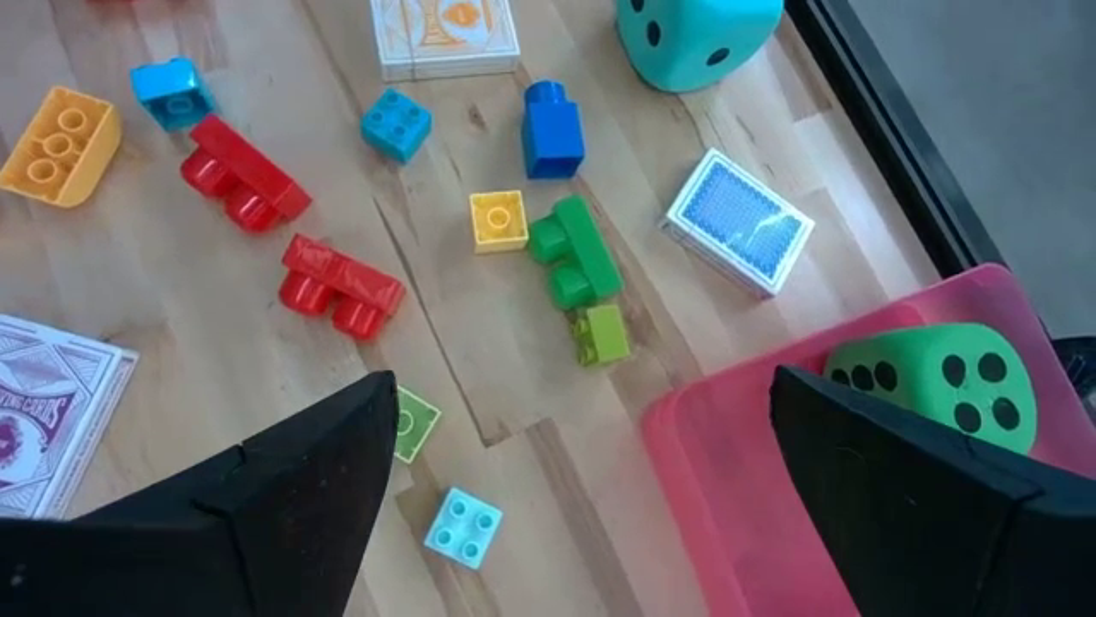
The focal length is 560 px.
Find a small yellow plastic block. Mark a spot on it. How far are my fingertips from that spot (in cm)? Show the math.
Where the fingertips would meet: at (599, 399), depth ≈ 10.9 cm
Small yellow plastic block: at (65, 146), depth ≈ 30.7 cm
Ahead = object depth − fingertip depth = 30.7 − 10.9 = 19.8 cm
Right of the fingertips ≈ -27.6 cm
Down from the fingertips ≈ -10.6 cm
Total distance = √(ahead² + right² + down²) = √(19.8² + (-27.6)² + (-10.6)²) = 35.6 cm
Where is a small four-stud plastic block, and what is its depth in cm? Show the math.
Location: (329, 280)
Opposite edges: (286, 266), (391, 316)
Span in the image = √((391 − 286)² + (316 − 266)²) = 116 px
Physical span ≈ 6.2 cm
Distance from the camera = focal length × physical span / span in the image = 560 × 6.2 / 116 = 29.9 cm
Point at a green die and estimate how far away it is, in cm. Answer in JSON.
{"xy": [946, 369], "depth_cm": 29.9}
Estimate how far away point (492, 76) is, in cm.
38.4
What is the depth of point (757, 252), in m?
0.371
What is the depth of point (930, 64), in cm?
163.8
